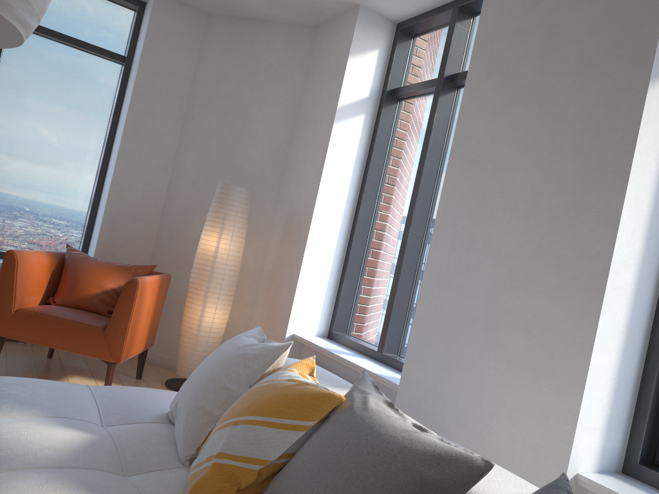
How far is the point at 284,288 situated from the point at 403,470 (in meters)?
2.98

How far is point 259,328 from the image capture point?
237cm

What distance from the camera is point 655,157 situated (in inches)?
84.5

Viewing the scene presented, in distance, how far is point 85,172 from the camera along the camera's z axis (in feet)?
16.2

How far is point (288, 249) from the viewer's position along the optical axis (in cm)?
426

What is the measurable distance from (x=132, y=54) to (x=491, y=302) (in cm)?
392

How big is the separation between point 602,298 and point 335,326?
2.33 metres

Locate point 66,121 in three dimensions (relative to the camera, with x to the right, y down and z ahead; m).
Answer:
(-2.23, -1.06, 4.84)

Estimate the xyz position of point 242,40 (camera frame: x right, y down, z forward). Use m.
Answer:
(-0.73, -1.74, 4.79)

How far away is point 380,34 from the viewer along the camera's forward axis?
13.8 ft

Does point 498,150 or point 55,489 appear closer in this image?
point 55,489

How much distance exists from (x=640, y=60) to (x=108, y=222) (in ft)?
12.8

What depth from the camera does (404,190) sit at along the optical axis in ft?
13.1

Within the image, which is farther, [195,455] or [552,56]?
[552,56]

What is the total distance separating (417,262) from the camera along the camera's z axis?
3691mm

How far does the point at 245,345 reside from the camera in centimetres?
202

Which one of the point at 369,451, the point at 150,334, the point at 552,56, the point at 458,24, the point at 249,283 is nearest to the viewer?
the point at 369,451

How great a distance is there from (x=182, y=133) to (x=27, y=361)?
215cm

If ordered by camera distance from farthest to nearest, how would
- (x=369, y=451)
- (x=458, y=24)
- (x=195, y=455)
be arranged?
(x=458, y=24) → (x=195, y=455) → (x=369, y=451)

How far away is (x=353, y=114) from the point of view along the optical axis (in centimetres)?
414

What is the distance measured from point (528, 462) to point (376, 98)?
283 cm

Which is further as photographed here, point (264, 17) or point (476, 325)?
point (264, 17)

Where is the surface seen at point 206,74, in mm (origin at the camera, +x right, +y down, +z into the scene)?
(-1041, -1462, 4846)
